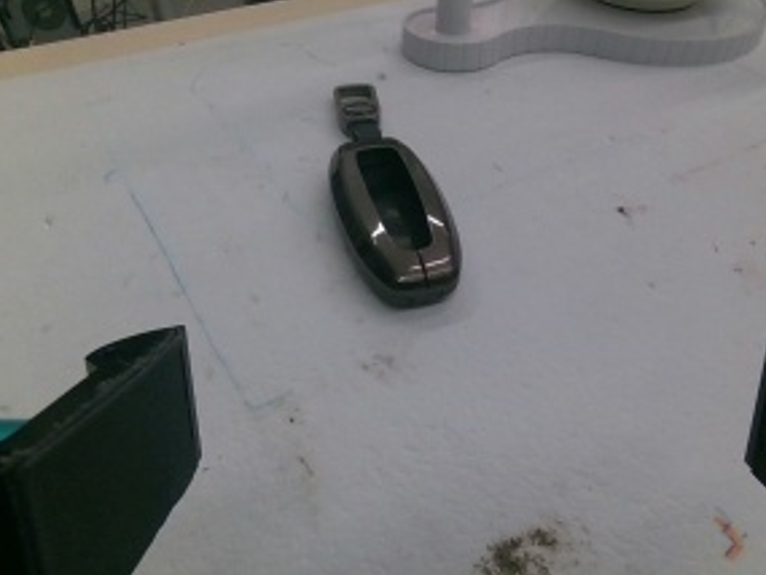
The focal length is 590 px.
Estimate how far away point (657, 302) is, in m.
0.209
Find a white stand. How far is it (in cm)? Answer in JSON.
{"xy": [463, 36], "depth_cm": 32.6}
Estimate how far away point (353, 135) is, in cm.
26.6
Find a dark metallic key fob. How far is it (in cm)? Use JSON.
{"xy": [396, 218], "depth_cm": 21.3}
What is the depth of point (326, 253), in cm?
22.1
